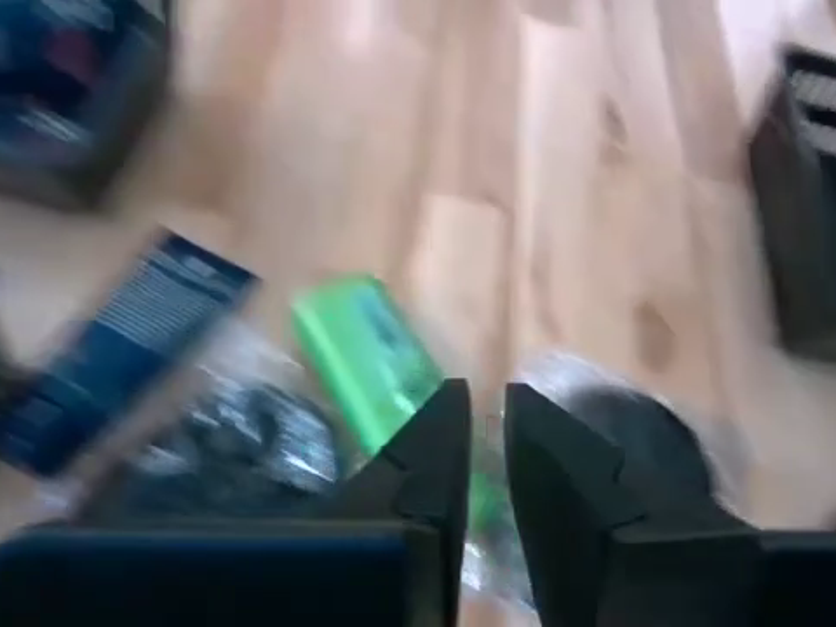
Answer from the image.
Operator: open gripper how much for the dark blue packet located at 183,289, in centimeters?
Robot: 3.0 centimeters
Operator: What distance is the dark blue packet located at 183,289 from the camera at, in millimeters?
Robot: 217 millimeters
